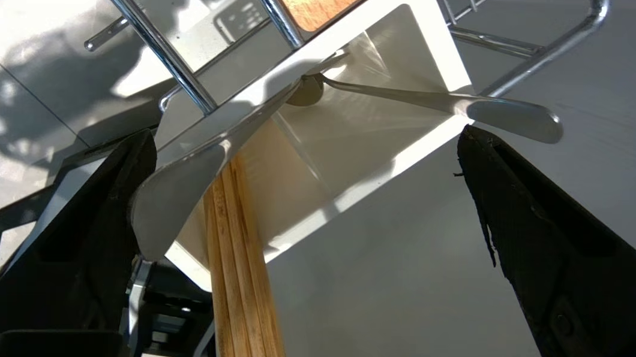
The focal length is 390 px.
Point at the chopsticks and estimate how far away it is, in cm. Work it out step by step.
Location: (239, 277)
Edge pixels: (209, 266), (264, 259)
Span in the image = √((264 - 209)² + (266 - 259)²) = 55 px
Actual span ≈ 2.6 cm
Depth = focal length · actual span / span in the image = 390 · 2.6 / 55 = 18.4 cm
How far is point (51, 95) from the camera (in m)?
0.681
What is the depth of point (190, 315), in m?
0.683
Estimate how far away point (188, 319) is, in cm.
68.2
